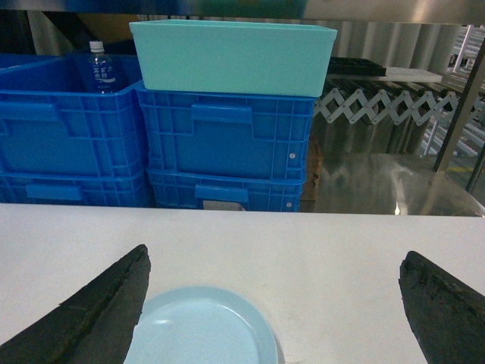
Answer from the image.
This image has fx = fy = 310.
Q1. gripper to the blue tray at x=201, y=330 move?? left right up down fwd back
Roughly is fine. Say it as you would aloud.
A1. left by sixty-six millimetres, down by two hundred fifty-five millimetres, forward by one hundred forty-eight millimetres

